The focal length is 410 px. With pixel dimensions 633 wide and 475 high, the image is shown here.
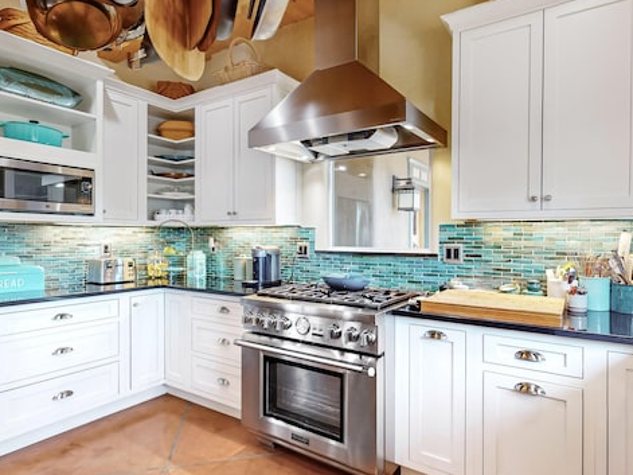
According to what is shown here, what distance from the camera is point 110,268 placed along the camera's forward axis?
3.06 metres

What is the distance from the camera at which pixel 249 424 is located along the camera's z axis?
7.94 feet

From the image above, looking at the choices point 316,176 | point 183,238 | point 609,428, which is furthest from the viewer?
point 183,238

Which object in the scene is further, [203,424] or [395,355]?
[203,424]

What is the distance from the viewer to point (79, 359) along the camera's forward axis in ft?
8.51

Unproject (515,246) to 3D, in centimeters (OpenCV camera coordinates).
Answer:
(113, 5, 234)

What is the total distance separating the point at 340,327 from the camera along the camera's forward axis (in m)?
2.07

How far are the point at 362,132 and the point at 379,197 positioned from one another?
64 cm

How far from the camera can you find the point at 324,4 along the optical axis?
7.86 ft

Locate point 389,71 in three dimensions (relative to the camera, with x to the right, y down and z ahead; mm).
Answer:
(491, -1125, 2775)

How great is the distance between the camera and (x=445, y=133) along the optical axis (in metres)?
2.40

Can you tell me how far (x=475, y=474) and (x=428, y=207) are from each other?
4.81ft

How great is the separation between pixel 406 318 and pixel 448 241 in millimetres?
730

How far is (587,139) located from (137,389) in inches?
124

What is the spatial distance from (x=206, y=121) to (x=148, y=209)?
0.93m

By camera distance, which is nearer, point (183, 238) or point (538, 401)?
point (538, 401)

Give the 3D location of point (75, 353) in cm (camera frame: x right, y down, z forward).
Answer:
(-154, 74, 257)

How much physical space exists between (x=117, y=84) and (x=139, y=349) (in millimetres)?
1977

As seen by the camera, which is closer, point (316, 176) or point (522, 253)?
point (522, 253)

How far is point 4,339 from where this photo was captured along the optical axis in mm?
2239

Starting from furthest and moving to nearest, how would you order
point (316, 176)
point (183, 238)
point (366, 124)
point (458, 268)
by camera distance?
point (183, 238), point (316, 176), point (458, 268), point (366, 124)

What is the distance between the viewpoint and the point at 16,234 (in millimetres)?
2768

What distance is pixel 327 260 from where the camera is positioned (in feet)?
9.87
